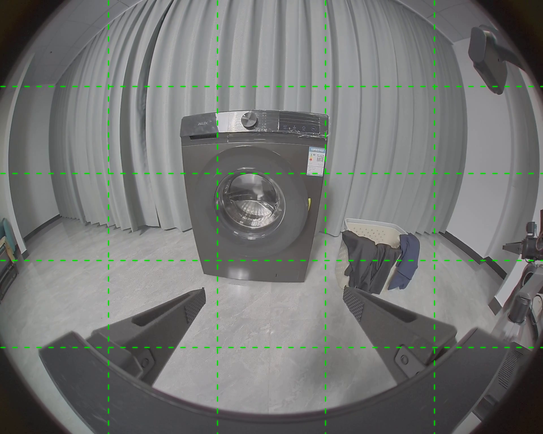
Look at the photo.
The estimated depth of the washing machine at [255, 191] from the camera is 62.9 centimetres.
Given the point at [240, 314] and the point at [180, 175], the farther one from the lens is the point at [180, 175].
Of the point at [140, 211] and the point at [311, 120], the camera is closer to the point at [311, 120].
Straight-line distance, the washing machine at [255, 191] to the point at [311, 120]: 36.4 centimetres.
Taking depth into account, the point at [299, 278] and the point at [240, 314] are 36.1 centimetres apart.
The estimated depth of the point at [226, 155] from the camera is 52.0 centimetres.
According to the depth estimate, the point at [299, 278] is 77.2 centimetres from the camera.
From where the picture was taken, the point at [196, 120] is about 47.6 centimetres away.
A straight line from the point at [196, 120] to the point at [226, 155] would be 20.2 centimetres long.
